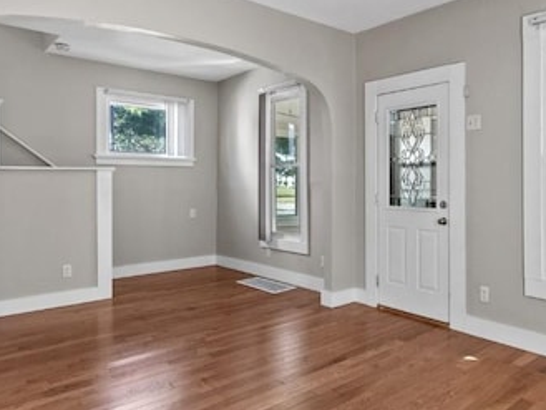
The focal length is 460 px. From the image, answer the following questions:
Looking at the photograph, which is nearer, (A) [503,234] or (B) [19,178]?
(A) [503,234]

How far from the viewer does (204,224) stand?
7.05 m

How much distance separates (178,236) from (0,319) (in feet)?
8.15

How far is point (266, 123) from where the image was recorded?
6.02m

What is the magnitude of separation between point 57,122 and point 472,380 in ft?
17.5

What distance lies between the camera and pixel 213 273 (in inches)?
255

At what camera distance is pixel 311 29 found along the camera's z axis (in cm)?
427

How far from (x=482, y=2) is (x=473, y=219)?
1.73 m

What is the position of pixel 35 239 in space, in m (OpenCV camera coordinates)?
(-2.16, 0.31, 4.93)

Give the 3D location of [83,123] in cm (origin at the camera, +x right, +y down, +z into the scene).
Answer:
(-221, -101, 615)

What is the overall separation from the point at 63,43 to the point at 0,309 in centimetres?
274

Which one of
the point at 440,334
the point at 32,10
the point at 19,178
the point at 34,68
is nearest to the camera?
the point at 32,10

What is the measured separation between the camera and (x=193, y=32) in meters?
3.59

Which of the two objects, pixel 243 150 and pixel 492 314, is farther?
pixel 243 150

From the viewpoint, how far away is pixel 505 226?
3255 millimetres

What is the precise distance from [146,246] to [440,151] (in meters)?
4.26

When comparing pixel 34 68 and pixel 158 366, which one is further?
pixel 34 68

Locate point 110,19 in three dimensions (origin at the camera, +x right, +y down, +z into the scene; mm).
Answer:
(-1028, -1230, 3260)

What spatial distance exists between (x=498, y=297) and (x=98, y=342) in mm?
3067

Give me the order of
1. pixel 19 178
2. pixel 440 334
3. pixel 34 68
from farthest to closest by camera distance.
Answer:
pixel 34 68, pixel 19 178, pixel 440 334

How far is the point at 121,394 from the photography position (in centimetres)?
293

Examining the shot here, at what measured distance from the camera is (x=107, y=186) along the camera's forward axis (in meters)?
5.16

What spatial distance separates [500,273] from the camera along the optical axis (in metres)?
3.31
